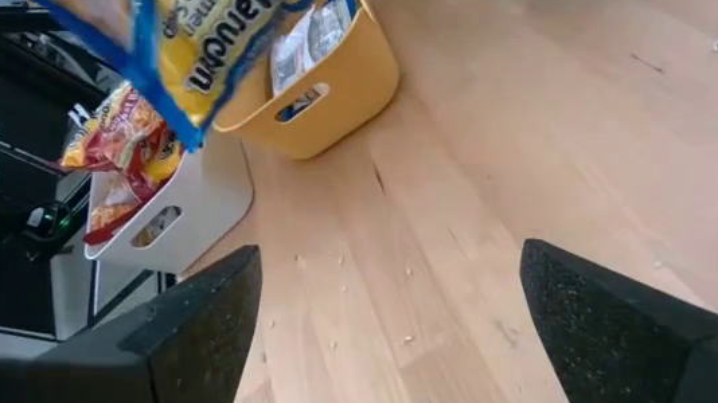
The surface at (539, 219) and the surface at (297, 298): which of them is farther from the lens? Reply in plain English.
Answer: Measured from the camera, the farther of the surface at (539, 219) and the surface at (297, 298) is the surface at (297, 298).
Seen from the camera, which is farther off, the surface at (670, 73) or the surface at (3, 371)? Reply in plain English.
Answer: Of the surface at (670, 73) and the surface at (3, 371), the one sitting further away is the surface at (670, 73).
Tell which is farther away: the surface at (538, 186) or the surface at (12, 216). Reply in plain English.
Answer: For the surface at (538, 186) versus the surface at (12, 216), the deeper object is the surface at (12, 216).
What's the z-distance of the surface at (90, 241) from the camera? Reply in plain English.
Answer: From where the picture was taken, the surface at (90, 241) is about 38.2 cm away.
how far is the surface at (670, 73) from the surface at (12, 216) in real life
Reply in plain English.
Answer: Measured point to point, the surface at (12, 216) and the surface at (670, 73) are 76.1 cm apart.
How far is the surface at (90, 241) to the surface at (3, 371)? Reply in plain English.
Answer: The 3D distance between the surface at (90, 241) and the surface at (3, 371) comes to 40.4 cm.
